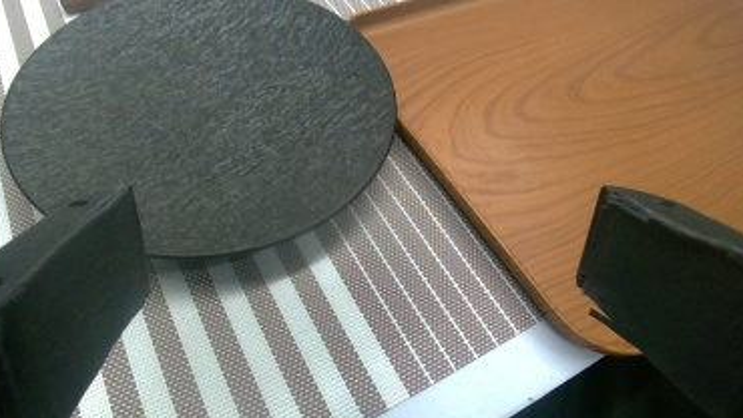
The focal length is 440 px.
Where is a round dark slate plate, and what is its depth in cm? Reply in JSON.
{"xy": [211, 103], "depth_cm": 25.1}
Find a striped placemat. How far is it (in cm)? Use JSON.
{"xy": [284, 340], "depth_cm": 19.6}
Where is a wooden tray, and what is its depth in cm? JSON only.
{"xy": [567, 95], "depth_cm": 28.8}
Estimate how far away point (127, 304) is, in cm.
8.2
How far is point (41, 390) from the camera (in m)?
0.061
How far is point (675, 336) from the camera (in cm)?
7.1
